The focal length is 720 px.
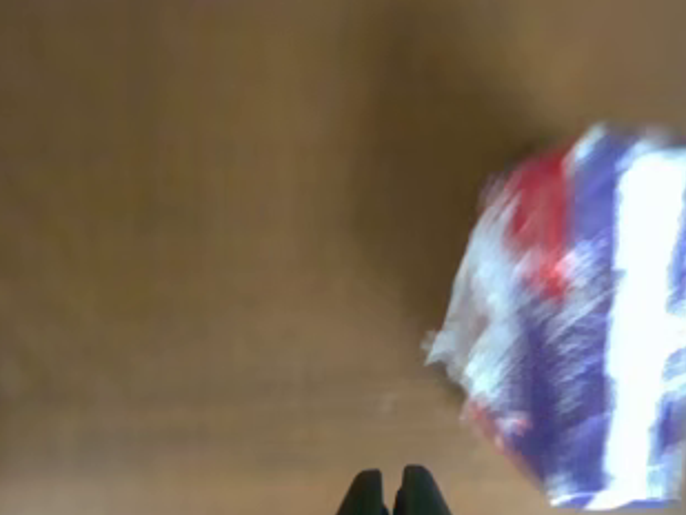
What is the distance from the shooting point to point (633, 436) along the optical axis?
24.2 cm

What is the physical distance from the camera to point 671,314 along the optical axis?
0.789ft

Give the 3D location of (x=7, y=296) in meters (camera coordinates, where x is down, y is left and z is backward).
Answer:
(0.019, 0.167, -0.374)

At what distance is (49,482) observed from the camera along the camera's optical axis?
0.380 meters

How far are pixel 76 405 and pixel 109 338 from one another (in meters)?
0.038

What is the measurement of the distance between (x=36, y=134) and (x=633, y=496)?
31.6 cm

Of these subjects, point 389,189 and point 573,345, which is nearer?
point 573,345

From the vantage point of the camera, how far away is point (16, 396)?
1.238 feet

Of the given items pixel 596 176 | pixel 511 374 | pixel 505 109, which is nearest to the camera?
pixel 596 176

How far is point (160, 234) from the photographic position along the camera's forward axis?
368 mm

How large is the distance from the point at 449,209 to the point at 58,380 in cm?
21.5

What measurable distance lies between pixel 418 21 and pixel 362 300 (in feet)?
0.466

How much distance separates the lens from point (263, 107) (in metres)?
0.361

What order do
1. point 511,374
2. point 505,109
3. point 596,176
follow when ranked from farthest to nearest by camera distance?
point 505,109 > point 511,374 > point 596,176

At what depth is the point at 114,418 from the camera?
376 mm

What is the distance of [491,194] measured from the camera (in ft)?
1.172

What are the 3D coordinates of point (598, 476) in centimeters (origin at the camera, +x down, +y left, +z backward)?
(7.6, -8.8, -24.4)

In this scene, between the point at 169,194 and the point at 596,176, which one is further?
the point at 169,194

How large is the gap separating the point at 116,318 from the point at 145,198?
62 millimetres

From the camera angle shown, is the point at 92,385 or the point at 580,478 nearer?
the point at 580,478

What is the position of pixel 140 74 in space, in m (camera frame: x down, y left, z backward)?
(-0.091, 0.099, -0.363)

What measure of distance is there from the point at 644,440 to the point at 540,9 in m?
0.216

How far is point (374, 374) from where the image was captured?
0.367 metres
